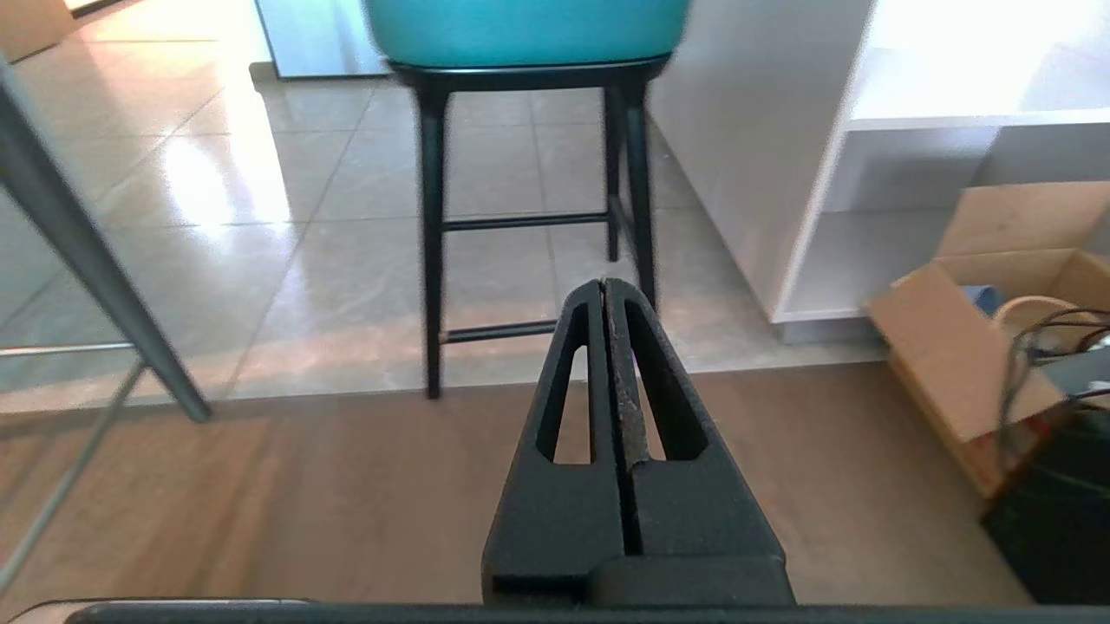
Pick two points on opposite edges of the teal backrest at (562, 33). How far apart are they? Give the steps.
Actual size ≈ 36.0 cm
Edges: (373, 33), (681, 33)
Apparent size = 681 − 373 = 308 px
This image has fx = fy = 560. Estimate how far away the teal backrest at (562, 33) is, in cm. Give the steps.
Depth = focal length × actual size ÷ apparent size = 560 × 36.0 ÷ 308 = 65.5 cm
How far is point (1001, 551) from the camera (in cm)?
78.0
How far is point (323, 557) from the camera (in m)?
0.773
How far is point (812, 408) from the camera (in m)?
0.978
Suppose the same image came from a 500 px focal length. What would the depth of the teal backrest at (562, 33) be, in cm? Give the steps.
Depth = focal length × actual size ÷ apparent size = 500 × 36.0 ÷ 308 = 58.4 cm
